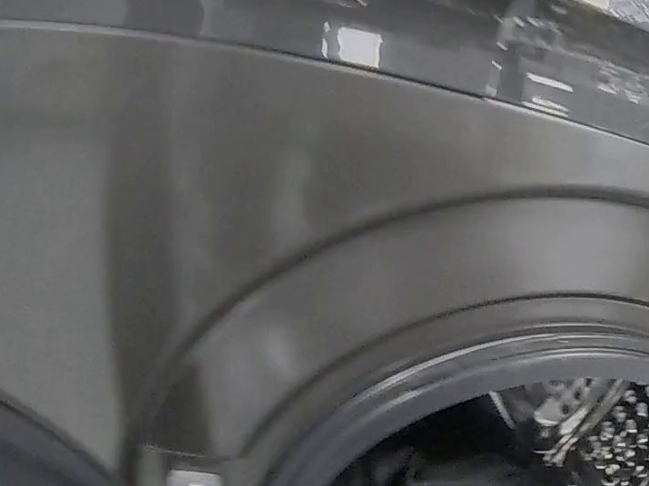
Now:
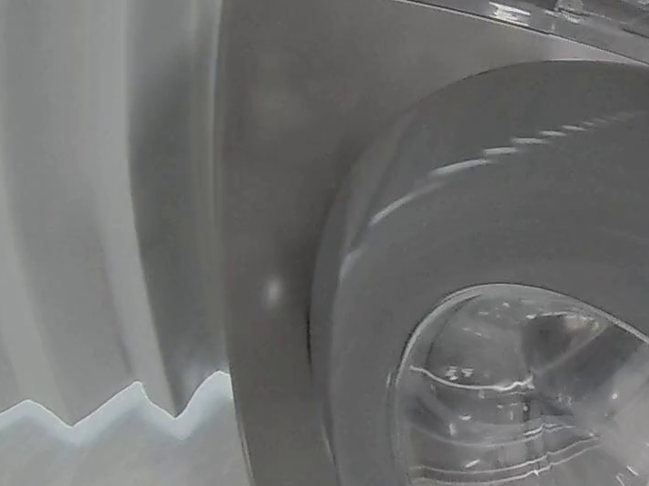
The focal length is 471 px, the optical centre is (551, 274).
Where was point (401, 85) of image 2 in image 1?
[174, 206]
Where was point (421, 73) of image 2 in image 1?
[209, 183]
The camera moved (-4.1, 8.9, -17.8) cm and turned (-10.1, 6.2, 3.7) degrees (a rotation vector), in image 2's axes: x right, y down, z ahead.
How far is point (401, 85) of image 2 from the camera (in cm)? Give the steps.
In image 1: (174, 206)
Lens distortion: too large to triangulate
Depth by eye ≈ 28.7 cm
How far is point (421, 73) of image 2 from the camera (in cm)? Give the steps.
In image 1: (209, 183)
Lens distortion: too large to triangulate
Depth by eye ≈ 28.9 cm
